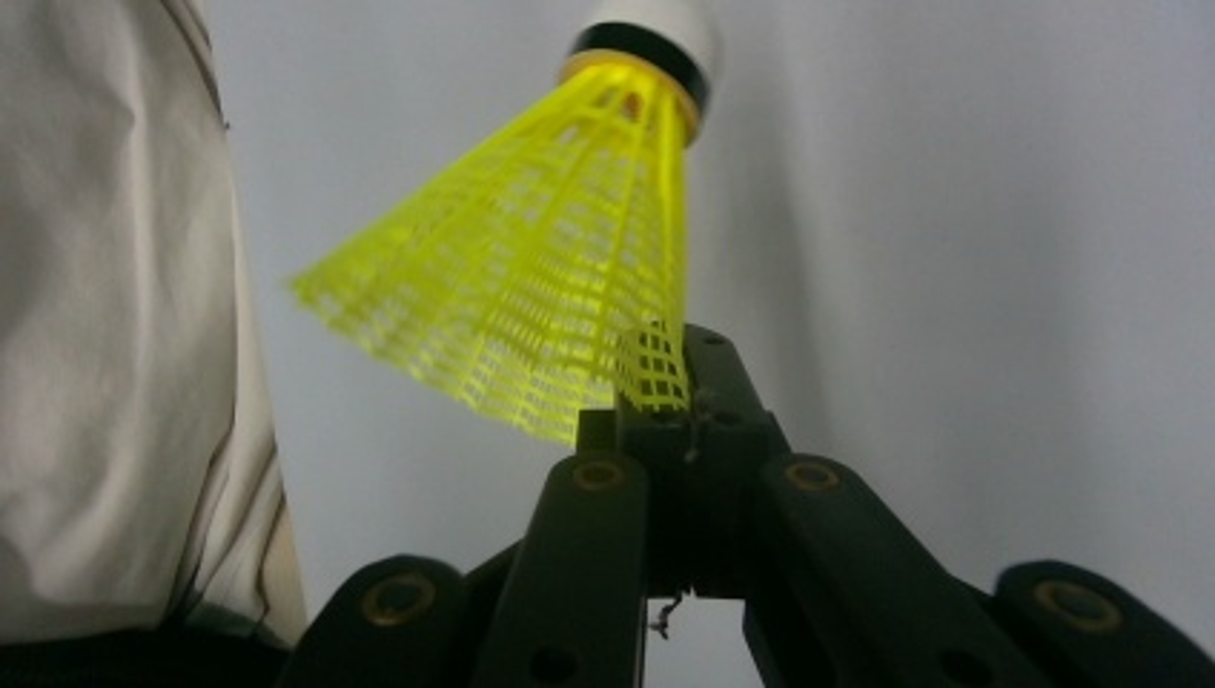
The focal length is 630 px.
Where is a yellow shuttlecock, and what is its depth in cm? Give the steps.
Pixel: (502, 288)
Opposite edges: (488, 140), (681, 360)
Span in pixels = sqrt((681 - 488)**2 + (360 - 140)**2) = 293 px
Real span ~ 4.1 cm
Depth = focal length * real span / span in pixels = 630 * 4.1 / 293 = 8.8 cm
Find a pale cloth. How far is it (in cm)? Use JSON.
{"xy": [141, 483], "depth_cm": 23.5}
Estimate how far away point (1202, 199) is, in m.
0.16
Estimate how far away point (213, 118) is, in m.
0.25
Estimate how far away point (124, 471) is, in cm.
23.0
